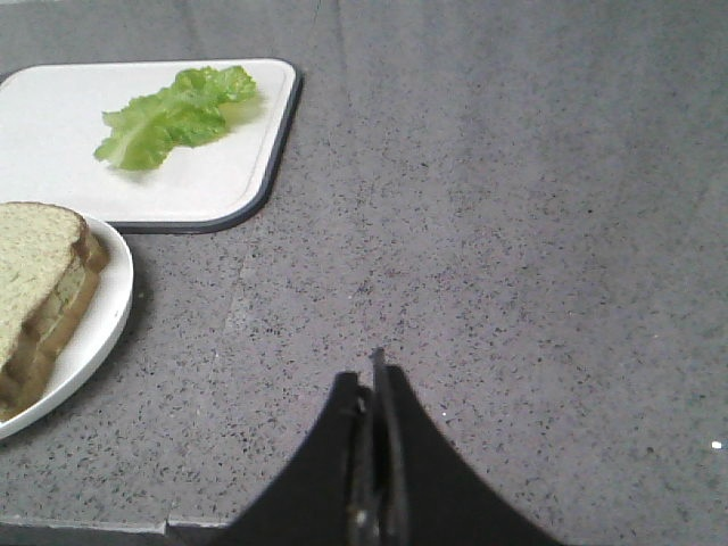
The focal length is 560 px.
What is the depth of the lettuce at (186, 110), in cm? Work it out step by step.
Physical span: about 14.5 cm
Edges: (96, 156), (252, 78)
Span in pixels = sqrt((252 - 96)^2 + (156 - 78)^2) = 174 px
Depth = focal length * physical span / span in pixels = 560 * 14.5 / 174 = 46.7 cm
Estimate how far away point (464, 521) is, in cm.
6.5
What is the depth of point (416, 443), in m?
0.084
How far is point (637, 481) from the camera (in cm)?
26.3
